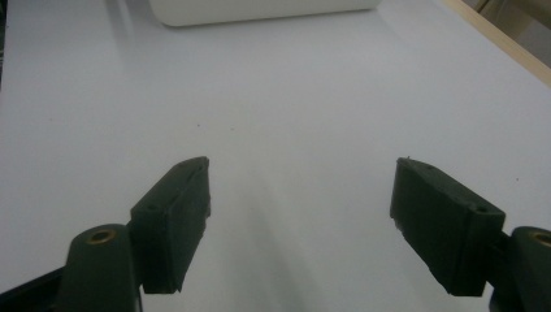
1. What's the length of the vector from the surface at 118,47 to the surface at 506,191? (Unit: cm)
33 cm
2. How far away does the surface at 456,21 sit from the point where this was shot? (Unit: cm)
37 cm
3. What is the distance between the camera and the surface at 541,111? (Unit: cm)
29 cm
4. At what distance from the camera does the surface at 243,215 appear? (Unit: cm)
17 cm
